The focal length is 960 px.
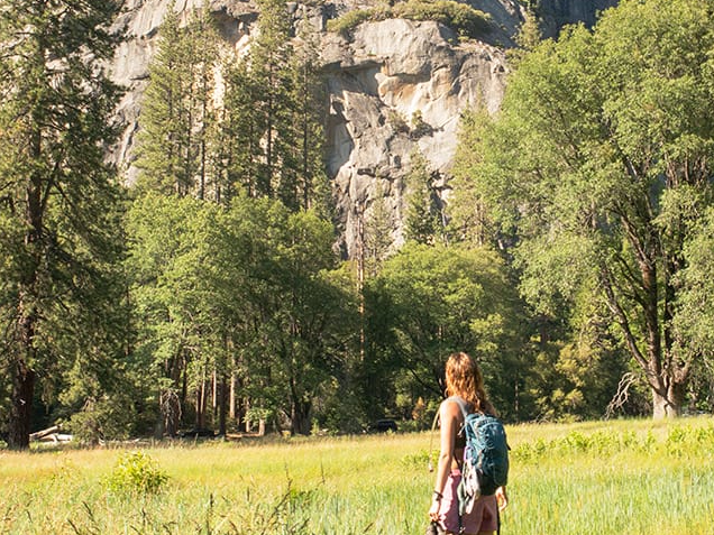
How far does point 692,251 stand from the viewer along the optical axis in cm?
2446

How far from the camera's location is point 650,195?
3195cm

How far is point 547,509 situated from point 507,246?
220 ft

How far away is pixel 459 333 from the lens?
2304 inches

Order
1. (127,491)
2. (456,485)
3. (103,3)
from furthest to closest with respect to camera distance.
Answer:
(103,3)
(127,491)
(456,485)

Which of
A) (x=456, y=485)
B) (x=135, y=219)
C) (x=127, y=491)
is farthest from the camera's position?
(x=135, y=219)

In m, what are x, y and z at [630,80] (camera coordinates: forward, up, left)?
(26.19, 5.30, -7.75)

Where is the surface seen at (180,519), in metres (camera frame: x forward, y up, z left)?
(9.25, -2.24, 1.54)

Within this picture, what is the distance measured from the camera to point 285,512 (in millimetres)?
8719

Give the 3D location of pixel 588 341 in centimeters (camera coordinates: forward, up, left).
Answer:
(3428, -269, -837)

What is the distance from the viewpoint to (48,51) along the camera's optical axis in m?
30.6

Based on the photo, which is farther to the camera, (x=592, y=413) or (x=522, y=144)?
(x=592, y=413)

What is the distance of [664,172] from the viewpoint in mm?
26854

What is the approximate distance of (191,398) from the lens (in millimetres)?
62752

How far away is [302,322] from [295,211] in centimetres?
2140

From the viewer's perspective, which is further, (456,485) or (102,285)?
(102,285)

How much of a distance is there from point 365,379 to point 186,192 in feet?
76.4

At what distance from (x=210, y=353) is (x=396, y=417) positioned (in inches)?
766

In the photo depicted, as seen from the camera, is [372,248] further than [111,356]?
Yes

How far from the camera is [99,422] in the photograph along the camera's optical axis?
43899mm

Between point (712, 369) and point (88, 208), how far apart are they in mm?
19277

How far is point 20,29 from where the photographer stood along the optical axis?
100.0ft

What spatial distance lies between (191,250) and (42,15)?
774 inches
